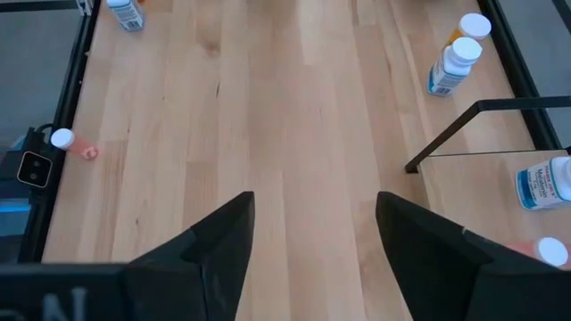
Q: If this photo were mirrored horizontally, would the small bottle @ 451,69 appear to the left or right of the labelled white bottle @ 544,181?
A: right
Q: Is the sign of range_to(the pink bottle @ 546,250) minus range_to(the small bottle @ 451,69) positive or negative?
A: negative
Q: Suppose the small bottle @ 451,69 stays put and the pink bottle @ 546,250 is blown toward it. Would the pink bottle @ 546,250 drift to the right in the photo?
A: no
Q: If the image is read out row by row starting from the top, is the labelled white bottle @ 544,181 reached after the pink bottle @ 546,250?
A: no
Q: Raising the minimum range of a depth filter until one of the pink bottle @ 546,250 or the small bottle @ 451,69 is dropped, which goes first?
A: the pink bottle
